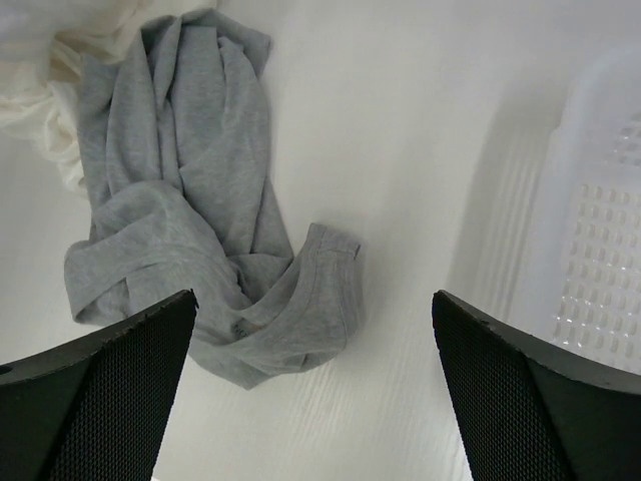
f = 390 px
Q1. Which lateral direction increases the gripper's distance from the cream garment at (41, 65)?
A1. right

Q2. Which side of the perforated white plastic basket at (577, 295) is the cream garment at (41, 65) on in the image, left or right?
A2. left

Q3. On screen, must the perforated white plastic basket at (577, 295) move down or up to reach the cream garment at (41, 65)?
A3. up

